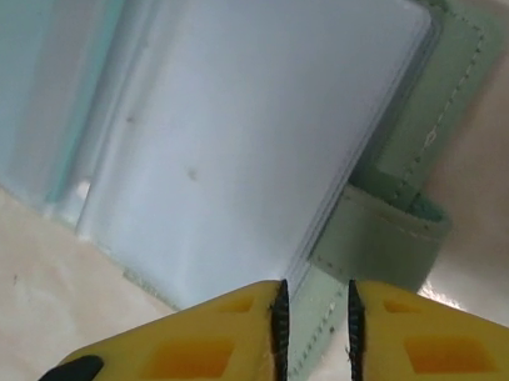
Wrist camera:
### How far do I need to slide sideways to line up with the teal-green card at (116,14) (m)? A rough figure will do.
Roughly 0.05m to the left for the teal-green card at (116,14).

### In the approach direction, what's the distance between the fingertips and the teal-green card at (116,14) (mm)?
Looks like 54mm.

